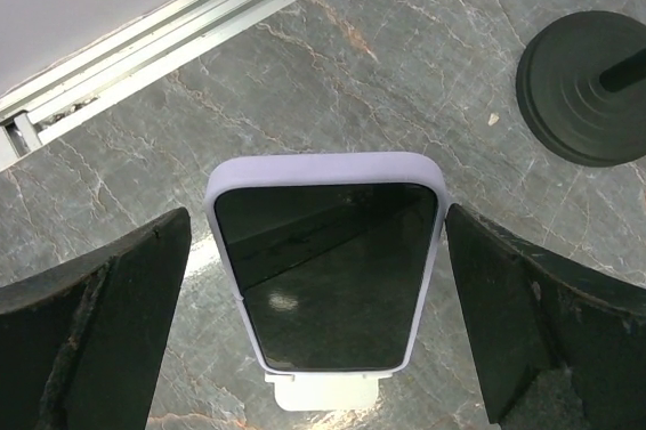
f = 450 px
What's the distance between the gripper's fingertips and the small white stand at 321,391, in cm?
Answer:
18.1 centimeters away.
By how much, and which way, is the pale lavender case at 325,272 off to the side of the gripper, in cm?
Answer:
0.3 centimeters to the right or so.
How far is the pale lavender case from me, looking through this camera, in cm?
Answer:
About 16.1 centimeters from the camera.
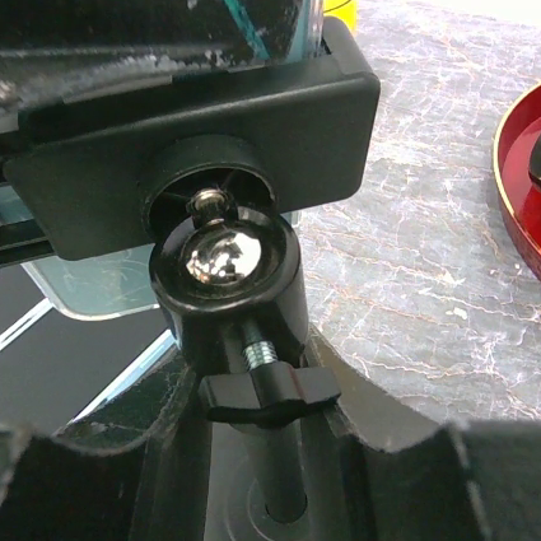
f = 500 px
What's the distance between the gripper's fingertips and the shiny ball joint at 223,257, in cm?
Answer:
6.7 centimeters away.
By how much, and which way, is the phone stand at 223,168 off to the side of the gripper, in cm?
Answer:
0.6 centimeters to the left or so.
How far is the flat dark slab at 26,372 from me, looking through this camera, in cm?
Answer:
About 26.5 centimeters from the camera.
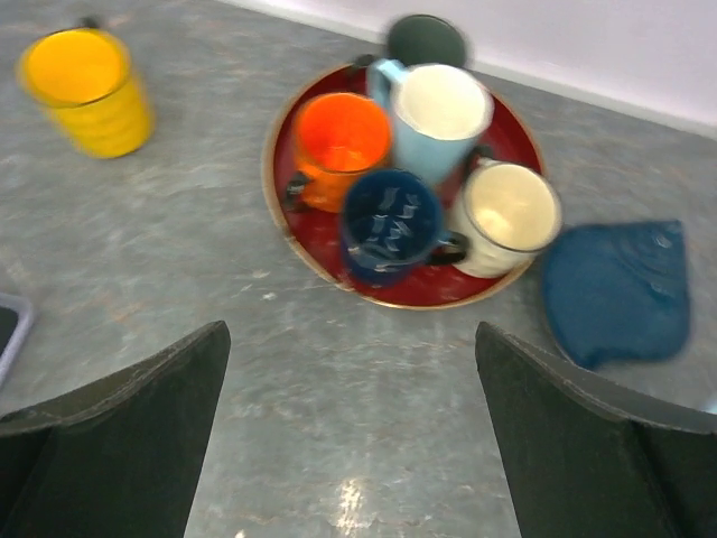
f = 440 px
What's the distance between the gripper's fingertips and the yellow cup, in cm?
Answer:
44.3 centimeters away.
